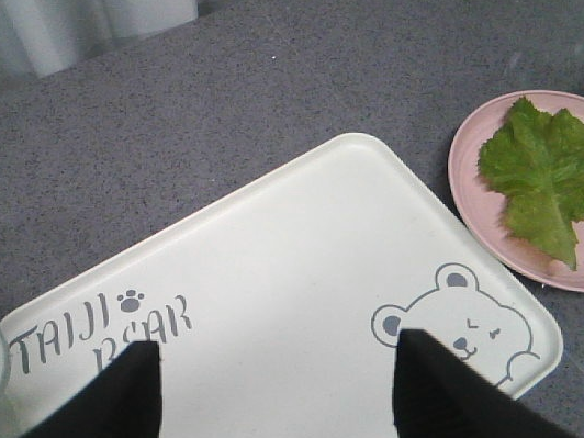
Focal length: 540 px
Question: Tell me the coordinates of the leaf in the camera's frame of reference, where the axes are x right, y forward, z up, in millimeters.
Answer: (247, 479, 57)

